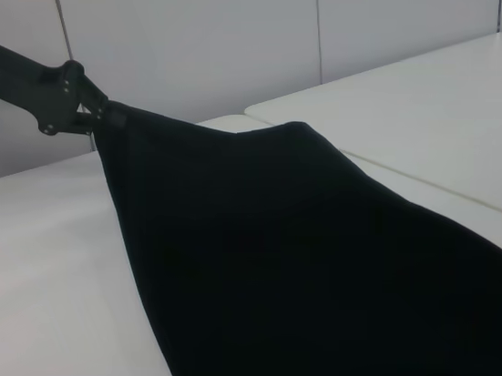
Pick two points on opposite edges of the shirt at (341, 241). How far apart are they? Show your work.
Real span ≈ 28.9 cm
Edges: (124, 241), (488, 241)
Apparent span = 488 − 124 = 364 px
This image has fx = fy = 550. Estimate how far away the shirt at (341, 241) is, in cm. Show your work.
Distance = focal length × real span / apparent span = 550 × 28.9 / 364 = 43.7 cm
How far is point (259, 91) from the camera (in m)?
0.881
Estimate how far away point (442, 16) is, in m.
0.994
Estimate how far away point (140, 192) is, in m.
0.530
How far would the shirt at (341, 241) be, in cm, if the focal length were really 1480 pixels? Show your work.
Distance = focal length × real span / apparent span = 1480 × 28.9 / 364 = 117.5 cm
